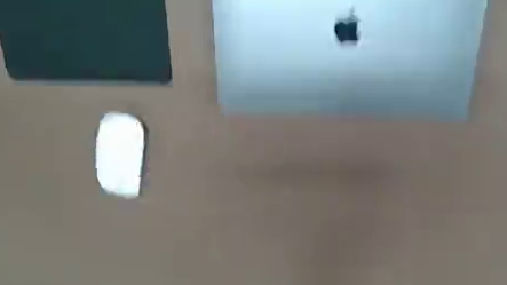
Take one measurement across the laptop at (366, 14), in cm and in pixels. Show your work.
Real size ≈ 30.3 cm
Endpoints: (213, 9), (483, 19)
Size in pixels = √((483 - 213)² + (19 - 9)²) = 270 px
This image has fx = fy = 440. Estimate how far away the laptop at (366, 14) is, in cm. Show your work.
Distance from the camera = focal length · real size / size in pixels = 440 · 30.3 / 270 = 49.4 cm
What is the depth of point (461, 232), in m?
0.613
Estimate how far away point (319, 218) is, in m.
0.613
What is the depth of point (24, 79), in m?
0.552
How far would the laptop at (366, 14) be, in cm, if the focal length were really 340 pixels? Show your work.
Distance from the camera = focal length · real size / size in pixels = 340 · 30.3 / 270 = 38.2 cm
